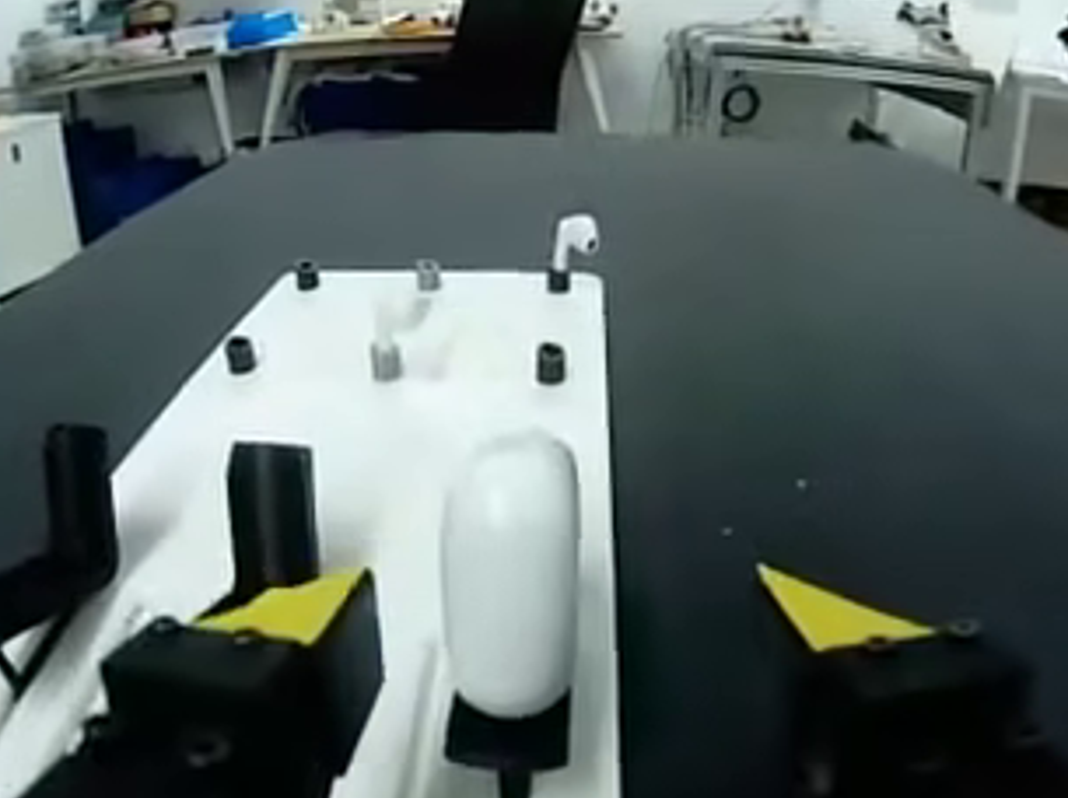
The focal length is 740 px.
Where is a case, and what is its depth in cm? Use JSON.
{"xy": [512, 554], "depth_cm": 11.2}
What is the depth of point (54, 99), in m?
2.791
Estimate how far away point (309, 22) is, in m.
2.878
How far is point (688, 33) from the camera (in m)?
2.462
